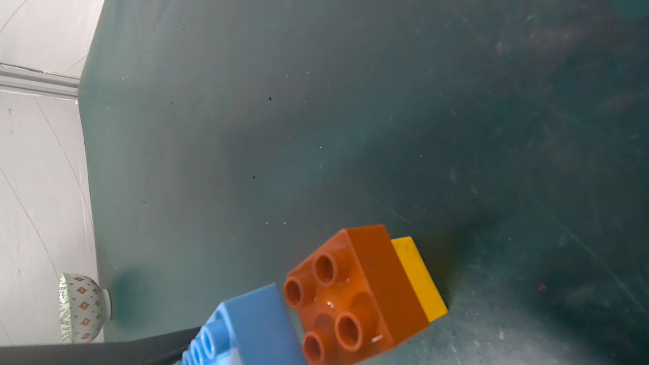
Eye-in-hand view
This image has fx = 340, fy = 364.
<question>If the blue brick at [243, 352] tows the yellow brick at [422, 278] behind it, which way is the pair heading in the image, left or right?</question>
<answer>Left.</answer>
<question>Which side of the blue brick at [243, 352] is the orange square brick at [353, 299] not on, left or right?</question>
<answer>Left.</answer>
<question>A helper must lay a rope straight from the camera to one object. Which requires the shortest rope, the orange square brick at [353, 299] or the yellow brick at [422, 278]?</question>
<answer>The orange square brick.</answer>
